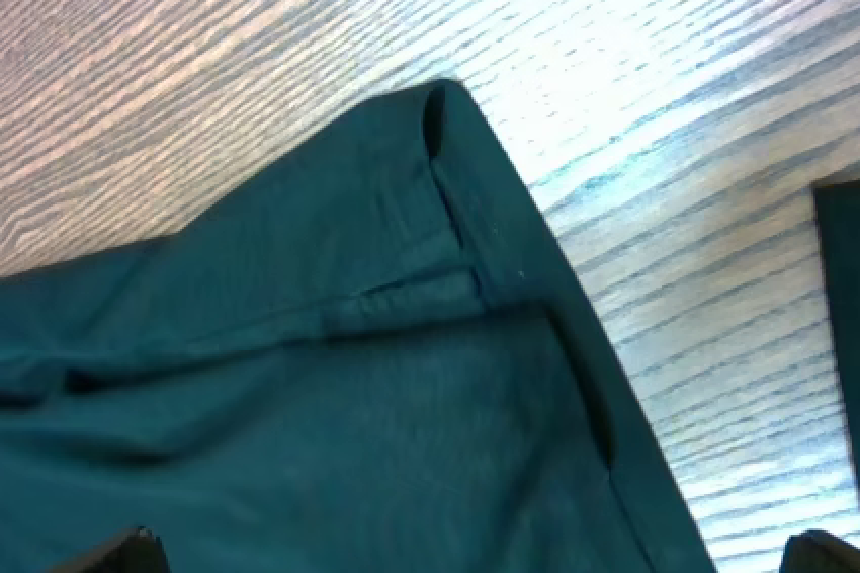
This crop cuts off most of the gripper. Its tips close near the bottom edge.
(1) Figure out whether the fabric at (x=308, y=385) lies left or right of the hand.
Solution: left
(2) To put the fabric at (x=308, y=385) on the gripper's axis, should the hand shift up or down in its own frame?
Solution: down
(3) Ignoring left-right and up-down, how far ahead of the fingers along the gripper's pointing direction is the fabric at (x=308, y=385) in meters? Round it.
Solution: 0.15
